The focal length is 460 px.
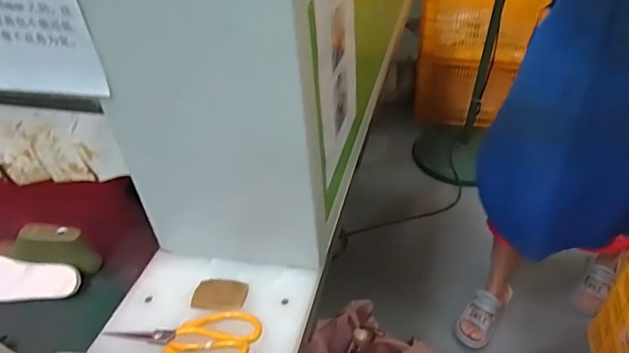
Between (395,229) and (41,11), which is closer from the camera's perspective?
(41,11)

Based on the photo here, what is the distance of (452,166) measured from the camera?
199.6 cm

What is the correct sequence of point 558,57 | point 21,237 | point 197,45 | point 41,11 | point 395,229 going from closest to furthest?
point 41,11
point 197,45
point 21,237
point 558,57
point 395,229

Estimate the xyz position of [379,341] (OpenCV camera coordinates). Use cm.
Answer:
(17.6, 43.3, 118.5)

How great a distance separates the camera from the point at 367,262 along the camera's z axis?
5.563ft

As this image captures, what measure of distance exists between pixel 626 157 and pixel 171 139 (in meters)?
0.868

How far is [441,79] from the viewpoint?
2.206m

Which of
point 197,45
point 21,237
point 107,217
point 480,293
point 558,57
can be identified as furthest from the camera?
point 480,293

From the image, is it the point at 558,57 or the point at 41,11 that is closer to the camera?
the point at 41,11

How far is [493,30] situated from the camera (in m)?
1.768

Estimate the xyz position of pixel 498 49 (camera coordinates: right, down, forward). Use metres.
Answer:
(0.799, -0.546, 1.897)

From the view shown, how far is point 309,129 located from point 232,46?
0.506 feet

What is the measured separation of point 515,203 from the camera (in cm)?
102.6

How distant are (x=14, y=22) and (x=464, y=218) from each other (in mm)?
1518

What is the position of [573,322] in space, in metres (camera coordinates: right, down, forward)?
(0.850, 0.477, 1.387)

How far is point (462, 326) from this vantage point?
53.82 inches

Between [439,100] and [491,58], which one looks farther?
[439,100]

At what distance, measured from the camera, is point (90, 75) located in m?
0.549

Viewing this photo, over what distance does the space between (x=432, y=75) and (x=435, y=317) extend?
120.8 cm

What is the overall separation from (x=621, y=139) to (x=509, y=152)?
0.230 meters

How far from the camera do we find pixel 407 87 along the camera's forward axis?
8.505ft

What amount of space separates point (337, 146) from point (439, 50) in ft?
5.467

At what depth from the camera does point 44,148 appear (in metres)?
0.664
